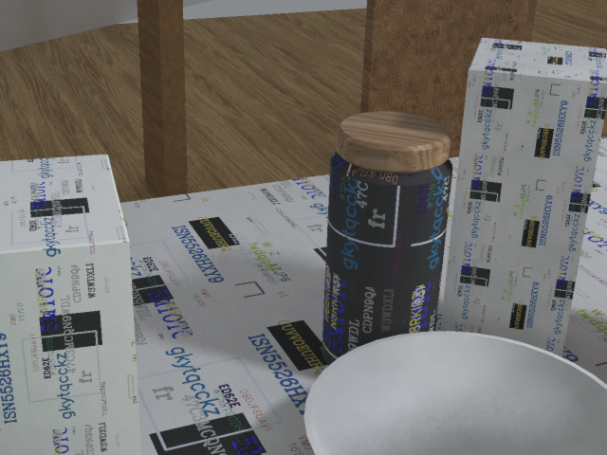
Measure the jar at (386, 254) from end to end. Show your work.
True size ≈ 12.7 cm
Endpoints: (383, 337), (393, 112)
Size in pixels = √((393 - 383)² + (337 - 112)²) = 225 px
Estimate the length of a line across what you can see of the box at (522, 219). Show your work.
True size ≈ 16.8 cm
Endpoints: (509, 338), (542, 42)
Size in pixels = √((542 - 509)² + (338 - 42)²) = 298 px
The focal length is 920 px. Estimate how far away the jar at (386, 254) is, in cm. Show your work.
Distance = focal length × true size / size in pixels = 920 × 12.7 / 225 = 51.9 cm
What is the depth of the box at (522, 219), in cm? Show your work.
Distance = focal length × true size / size in pixels = 920 × 16.8 / 298 = 51.9 cm
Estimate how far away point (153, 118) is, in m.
2.526
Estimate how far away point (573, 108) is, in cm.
46.7
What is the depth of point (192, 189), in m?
2.705
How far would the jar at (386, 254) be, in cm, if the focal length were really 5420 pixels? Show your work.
Distance = focal length × true size / size in pixels = 5420 × 12.7 / 225 = 305.9 cm
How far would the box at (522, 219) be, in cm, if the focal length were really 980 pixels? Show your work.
Distance = focal length × true size / size in pixels = 980 × 16.8 / 298 = 55.2 cm
